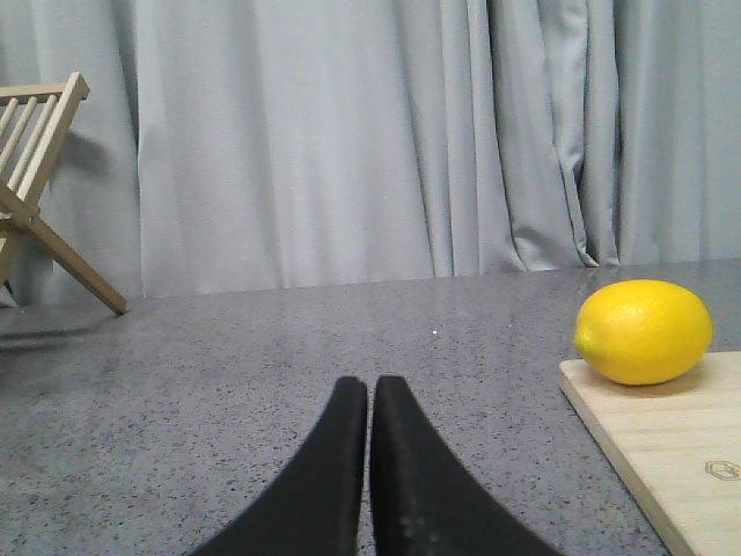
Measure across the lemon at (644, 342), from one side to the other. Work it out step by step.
Real size ≈ 6.5 cm
Opposite edges: (644, 279), (644, 385)
Apparent size = 385 - 279 = 106 px
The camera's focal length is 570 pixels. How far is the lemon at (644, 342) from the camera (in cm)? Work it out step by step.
Distance = focal length * real size / apparent size = 570 * 6.5 / 106 = 35.0 cm
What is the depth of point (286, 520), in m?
0.06
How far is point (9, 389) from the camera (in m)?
0.48
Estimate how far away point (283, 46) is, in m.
0.71
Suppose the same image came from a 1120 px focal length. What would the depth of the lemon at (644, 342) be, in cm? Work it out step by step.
Distance = focal length * real size / apparent size = 1120 * 6.5 / 106 = 68.7 cm
